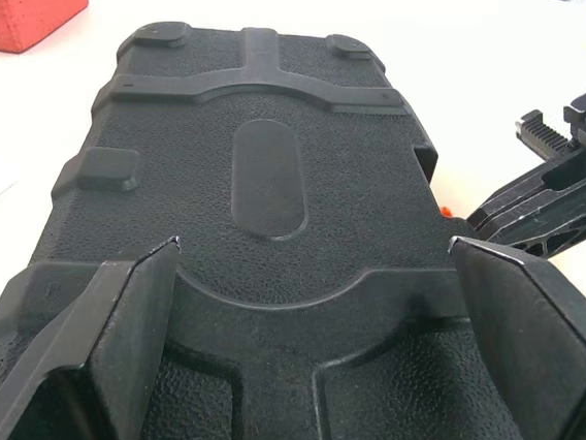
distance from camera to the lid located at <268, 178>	133mm
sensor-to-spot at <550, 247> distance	152mm
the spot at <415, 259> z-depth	117mm
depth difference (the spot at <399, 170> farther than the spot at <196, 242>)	33mm
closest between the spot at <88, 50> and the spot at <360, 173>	the spot at <360, 173>
